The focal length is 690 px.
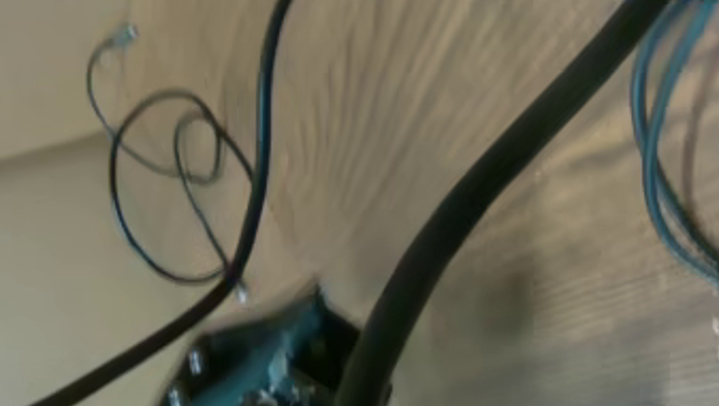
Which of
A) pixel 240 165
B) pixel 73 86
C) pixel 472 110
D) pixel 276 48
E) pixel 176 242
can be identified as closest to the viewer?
pixel 472 110

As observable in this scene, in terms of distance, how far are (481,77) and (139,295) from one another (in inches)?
28.33

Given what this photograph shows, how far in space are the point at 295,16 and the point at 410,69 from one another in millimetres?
107

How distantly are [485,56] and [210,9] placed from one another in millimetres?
287

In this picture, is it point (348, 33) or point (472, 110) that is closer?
point (472, 110)

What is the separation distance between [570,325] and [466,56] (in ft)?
0.427

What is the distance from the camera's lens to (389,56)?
358mm

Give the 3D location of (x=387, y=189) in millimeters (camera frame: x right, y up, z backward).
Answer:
(16, 8, -403)

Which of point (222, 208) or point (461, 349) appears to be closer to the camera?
point (461, 349)

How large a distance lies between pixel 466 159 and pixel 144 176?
61.9 centimetres

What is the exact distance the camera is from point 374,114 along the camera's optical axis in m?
0.388

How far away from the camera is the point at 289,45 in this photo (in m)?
0.439

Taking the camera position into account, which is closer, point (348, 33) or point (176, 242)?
point (348, 33)

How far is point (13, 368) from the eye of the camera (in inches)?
32.71

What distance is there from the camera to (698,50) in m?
0.224

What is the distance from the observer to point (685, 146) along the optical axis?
0.240 metres

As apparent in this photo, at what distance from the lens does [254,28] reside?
0.470 m

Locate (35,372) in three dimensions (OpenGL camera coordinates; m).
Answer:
(-0.400, -0.209, -0.837)

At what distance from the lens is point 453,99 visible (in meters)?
0.329

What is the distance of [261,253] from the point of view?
61.3 centimetres

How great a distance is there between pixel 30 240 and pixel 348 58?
67.2 cm

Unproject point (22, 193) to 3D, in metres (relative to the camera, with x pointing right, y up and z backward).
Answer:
(-0.455, 0.013, -0.909)

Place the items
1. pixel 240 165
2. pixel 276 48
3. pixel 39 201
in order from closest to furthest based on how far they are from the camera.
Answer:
pixel 276 48 < pixel 240 165 < pixel 39 201
